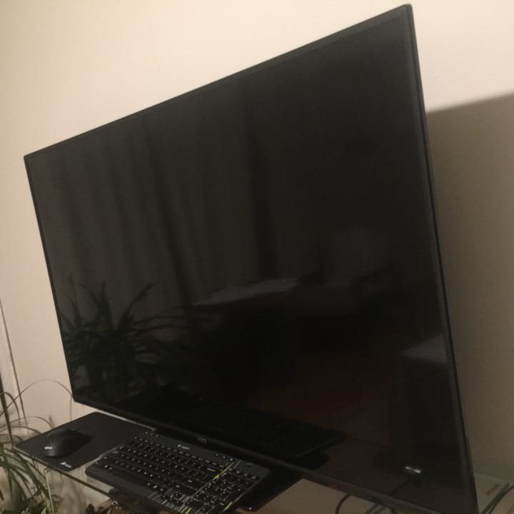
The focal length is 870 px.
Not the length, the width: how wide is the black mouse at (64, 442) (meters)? about 0.06 m
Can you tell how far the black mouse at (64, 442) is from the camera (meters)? about 1.84 m
